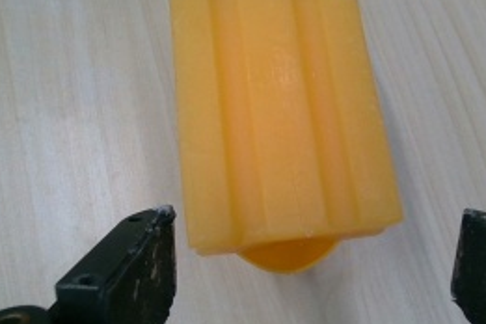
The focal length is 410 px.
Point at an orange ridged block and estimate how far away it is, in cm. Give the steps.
Pixel: (291, 189)
Endpoints: (180, 129), (380, 113)
Span in the image = √((380 - 180)² + (129 - 113)²) = 201 px
True span ≈ 7.0 cm
Depth = focal length · true span / span in the image = 410 · 7.0 / 201 = 14.3 cm
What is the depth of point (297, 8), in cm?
15.3
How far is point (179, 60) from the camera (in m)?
0.14
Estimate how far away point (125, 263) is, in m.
0.07
